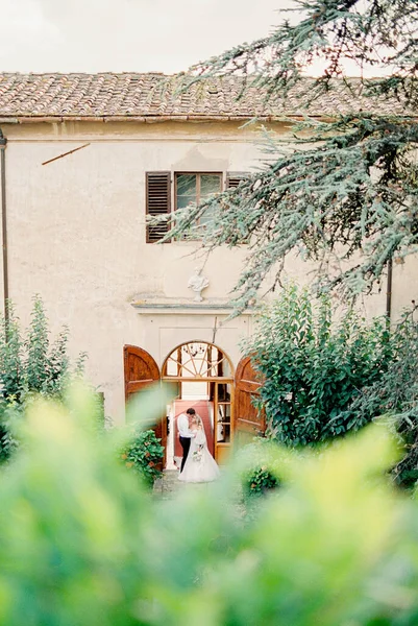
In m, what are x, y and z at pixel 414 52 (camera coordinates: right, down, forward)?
(2.09, -2.64, 6.97)

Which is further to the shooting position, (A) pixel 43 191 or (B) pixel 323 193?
(A) pixel 43 191

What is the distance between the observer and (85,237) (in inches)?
470

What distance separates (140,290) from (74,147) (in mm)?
2679

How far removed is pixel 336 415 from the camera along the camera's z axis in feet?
26.1

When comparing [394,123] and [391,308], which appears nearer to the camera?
[394,123]

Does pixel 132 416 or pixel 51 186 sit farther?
pixel 51 186

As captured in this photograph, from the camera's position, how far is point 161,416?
1444 millimetres

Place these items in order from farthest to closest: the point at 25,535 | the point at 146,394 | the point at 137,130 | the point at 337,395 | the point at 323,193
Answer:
the point at 137,130 → the point at 337,395 → the point at 323,193 → the point at 146,394 → the point at 25,535

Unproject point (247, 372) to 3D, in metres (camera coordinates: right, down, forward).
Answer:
(0.65, 1.01, 11.60)

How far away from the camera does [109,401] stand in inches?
473

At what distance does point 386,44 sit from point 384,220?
222 centimetres

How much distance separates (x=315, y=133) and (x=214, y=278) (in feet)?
17.1

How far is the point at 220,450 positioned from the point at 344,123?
7246 millimetres

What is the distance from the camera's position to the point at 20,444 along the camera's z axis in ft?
3.82

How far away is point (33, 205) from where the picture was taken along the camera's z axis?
1186 centimetres

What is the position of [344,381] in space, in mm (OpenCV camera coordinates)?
(1623, 818, 8219)

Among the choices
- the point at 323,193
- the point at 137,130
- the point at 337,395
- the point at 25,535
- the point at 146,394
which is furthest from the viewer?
the point at 137,130

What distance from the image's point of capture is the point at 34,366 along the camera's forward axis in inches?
340

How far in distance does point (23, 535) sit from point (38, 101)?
38.8ft

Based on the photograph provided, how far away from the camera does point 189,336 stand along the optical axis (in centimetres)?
1199

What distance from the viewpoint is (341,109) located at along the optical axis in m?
11.9

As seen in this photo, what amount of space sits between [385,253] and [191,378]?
6740 millimetres
